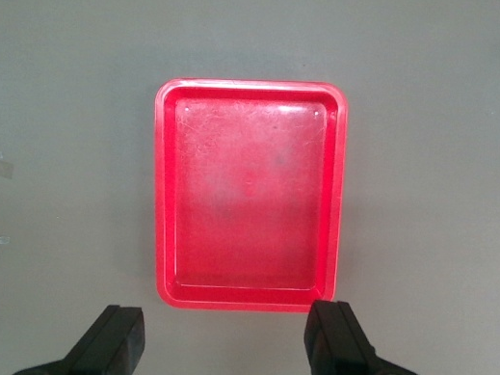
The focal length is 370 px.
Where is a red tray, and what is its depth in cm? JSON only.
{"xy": [250, 151], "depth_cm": 54.6}
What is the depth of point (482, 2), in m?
0.509
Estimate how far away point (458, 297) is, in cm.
57.7
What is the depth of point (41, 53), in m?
0.529
